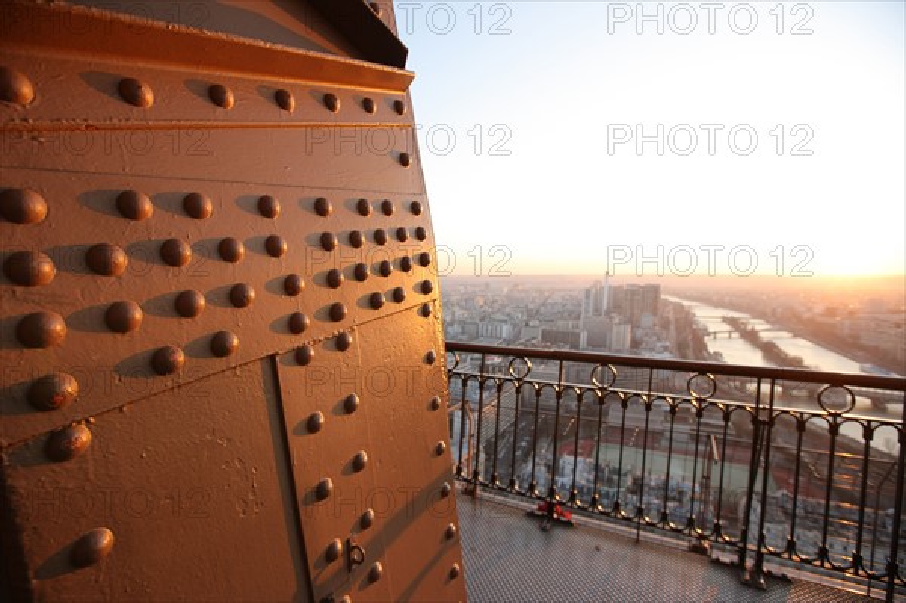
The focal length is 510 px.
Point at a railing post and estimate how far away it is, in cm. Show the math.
Pixel: (764, 491)
Endpoints: (758, 587), (772, 380)
Apparent span = √((772 − 758)² + (587 − 380)²) = 207 px
Real span ≈ 105.0 cm
Distance from the camera = focal length × real span ÷ apparent span = 510 × 105.0 ÷ 207 = 258.7 cm
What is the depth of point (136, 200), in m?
0.982
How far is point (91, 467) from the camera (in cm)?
92.4
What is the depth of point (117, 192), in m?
0.973
